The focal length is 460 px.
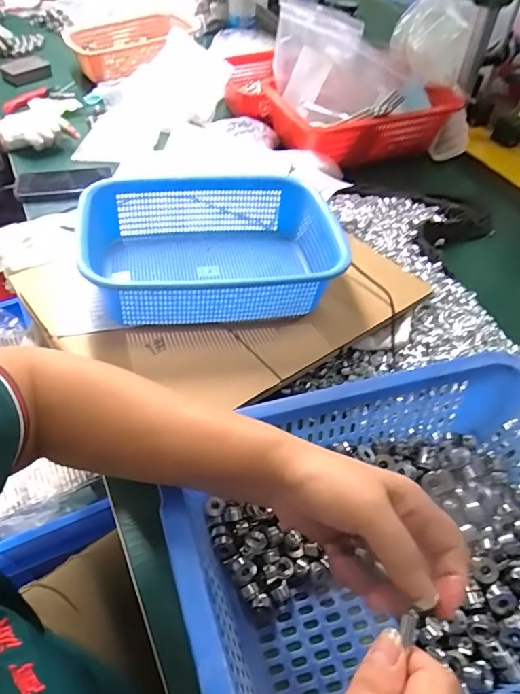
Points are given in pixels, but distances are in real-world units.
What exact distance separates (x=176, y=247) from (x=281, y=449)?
38.6cm

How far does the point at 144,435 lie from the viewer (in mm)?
313

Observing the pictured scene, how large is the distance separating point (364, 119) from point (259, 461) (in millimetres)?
694

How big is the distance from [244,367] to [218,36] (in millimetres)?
1068

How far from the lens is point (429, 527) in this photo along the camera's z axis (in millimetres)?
285

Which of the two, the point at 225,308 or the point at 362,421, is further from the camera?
the point at 225,308

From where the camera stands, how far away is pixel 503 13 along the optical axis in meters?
0.85

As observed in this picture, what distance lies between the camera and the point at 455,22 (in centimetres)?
88.5

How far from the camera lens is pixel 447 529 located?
0.927 ft

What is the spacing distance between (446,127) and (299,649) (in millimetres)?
869

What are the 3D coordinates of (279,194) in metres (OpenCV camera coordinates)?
(0.020, -0.188, 0.621)

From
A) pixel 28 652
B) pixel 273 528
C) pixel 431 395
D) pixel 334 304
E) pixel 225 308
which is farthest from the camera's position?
pixel 334 304

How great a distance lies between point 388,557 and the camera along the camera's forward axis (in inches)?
10.31

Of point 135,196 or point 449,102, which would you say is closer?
point 135,196

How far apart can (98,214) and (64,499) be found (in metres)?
0.52

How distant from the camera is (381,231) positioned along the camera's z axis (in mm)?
737

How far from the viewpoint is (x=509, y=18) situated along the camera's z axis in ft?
2.84

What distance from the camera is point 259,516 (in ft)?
1.34

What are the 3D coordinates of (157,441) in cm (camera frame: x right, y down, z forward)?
(-7.4, 6.8, 31.5)

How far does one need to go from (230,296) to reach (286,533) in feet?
0.80

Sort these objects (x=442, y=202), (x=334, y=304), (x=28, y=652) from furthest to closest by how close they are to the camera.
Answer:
1. (x=442, y=202)
2. (x=334, y=304)
3. (x=28, y=652)

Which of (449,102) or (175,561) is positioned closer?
(175,561)

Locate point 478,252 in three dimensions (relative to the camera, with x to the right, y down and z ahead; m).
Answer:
(0.391, -0.162, 0.912)
